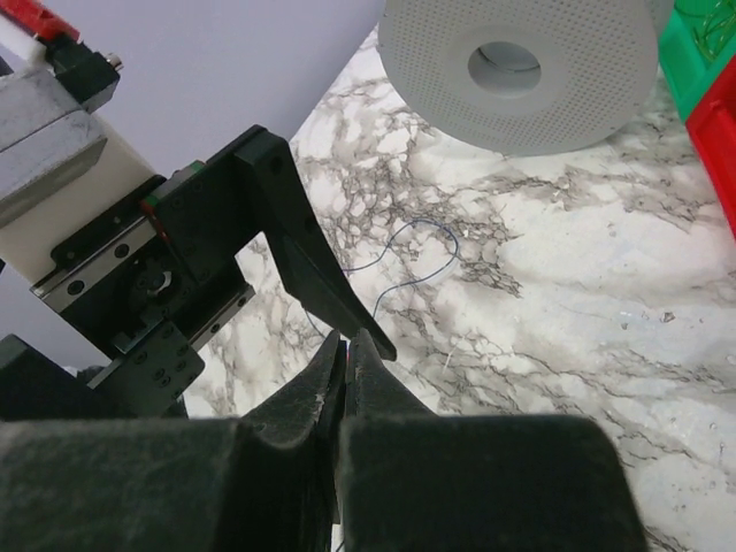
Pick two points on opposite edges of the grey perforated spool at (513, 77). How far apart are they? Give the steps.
True size ≈ 19.6 cm
Edge pixels: (389, 77), (654, 77)
Apparent size = 654 − 389 = 265 px
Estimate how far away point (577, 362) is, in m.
0.309
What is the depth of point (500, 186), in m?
0.422
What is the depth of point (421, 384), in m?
0.384
